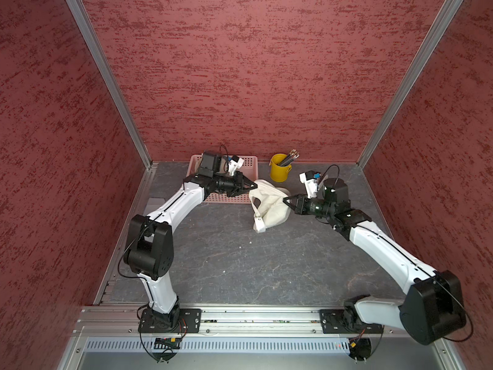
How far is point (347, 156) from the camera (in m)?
1.244
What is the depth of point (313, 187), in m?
0.734
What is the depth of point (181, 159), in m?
1.261
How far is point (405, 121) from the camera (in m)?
0.943
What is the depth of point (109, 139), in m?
0.927
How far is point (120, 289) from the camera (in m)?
0.821
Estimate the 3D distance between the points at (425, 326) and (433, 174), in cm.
59.9
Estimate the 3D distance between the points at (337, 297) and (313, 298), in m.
0.088
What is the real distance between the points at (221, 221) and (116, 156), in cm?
54.1
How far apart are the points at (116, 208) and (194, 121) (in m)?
0.525
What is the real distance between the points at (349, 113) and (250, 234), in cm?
71.9
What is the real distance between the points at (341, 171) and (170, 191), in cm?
90.3
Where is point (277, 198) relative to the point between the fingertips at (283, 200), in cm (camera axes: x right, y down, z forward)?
-2.1, -0.4, 1.8
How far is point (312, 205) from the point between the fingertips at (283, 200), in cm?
12.5
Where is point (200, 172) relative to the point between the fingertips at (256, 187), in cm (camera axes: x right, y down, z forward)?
-18.6, -4.7, -11.0
